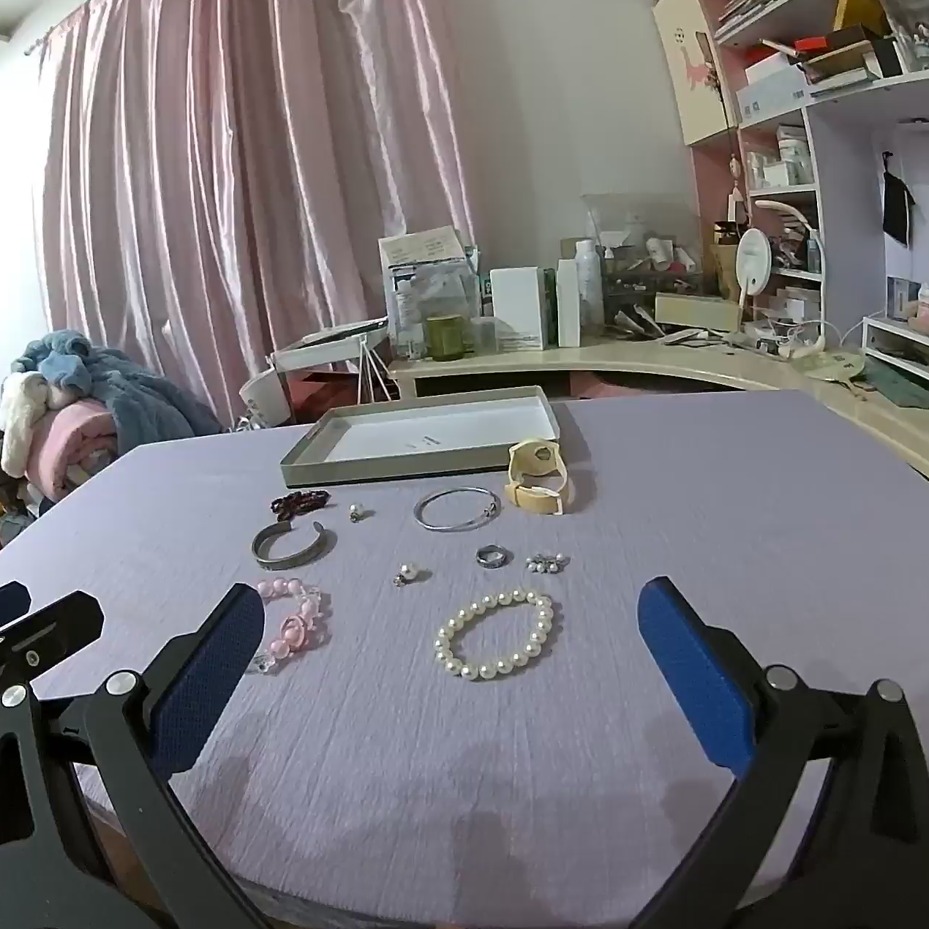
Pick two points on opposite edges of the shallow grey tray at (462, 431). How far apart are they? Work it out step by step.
Real span: about 32.0 cm
Edges: (289, 452), (556, 422)
Apparent span = sqrt((556 - 289)^2 + (452 - 422)^2) = 269 px
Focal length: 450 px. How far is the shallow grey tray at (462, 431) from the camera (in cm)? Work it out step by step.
Depth = focal length * real span / apparent span = 450 * 32.0 / 269 = 53.5 cm
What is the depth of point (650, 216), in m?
1.071
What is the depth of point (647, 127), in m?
0.992
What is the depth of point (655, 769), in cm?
15.2
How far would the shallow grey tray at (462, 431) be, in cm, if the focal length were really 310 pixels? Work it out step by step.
Depth = focal length * real span / apparent span = 310 * 32.0 / 269 = 36.9 cm
